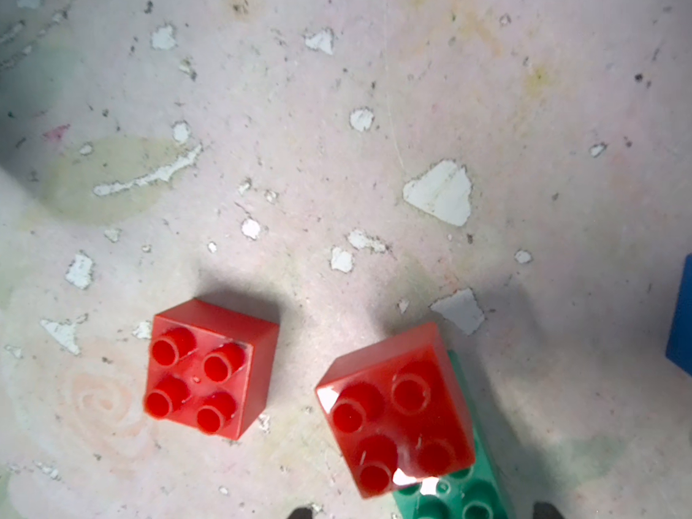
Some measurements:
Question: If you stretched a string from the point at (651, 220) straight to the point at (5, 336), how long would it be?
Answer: I'd say 22.7 centimeters.

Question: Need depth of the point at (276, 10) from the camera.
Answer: 13.3 centimeters from the camera.

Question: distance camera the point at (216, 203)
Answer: 14.6 centimeters.

